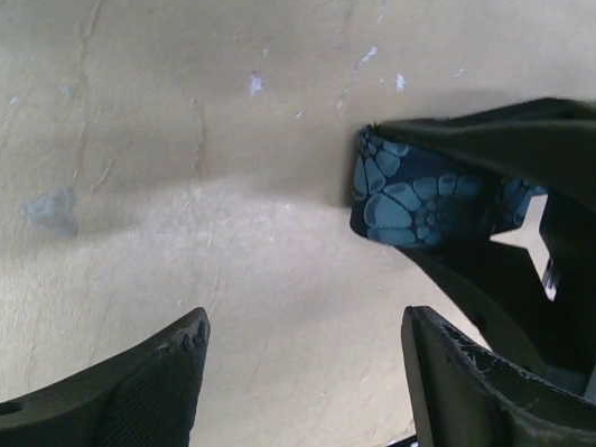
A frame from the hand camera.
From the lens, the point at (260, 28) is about 18.2 cm away.
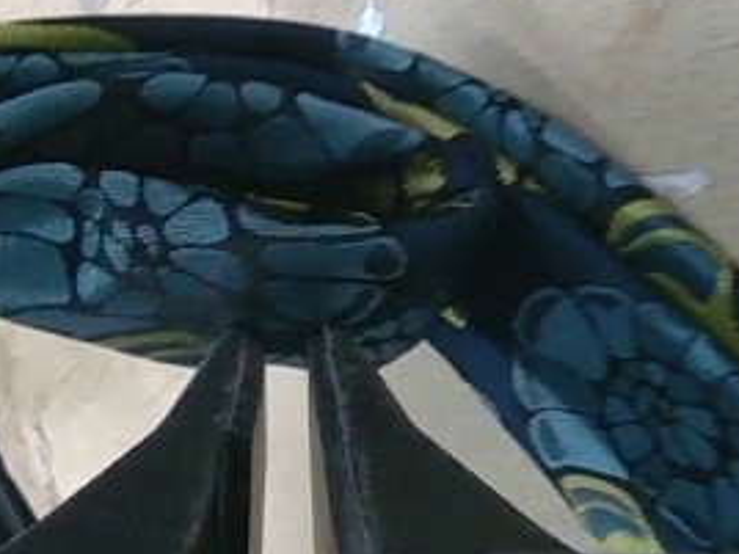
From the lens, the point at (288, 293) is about 13.7 cm away.
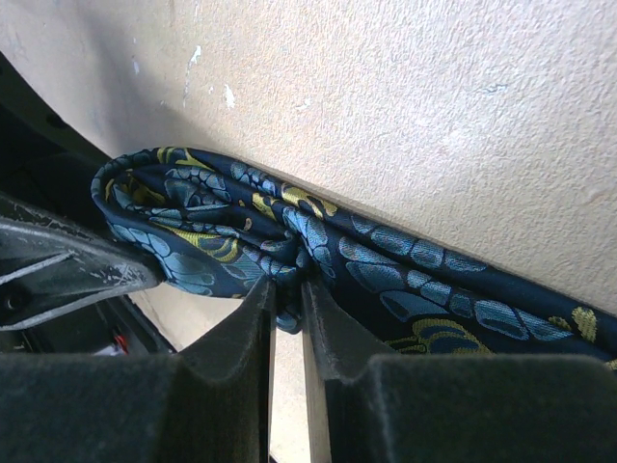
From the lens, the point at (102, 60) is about 21.1 cm away.
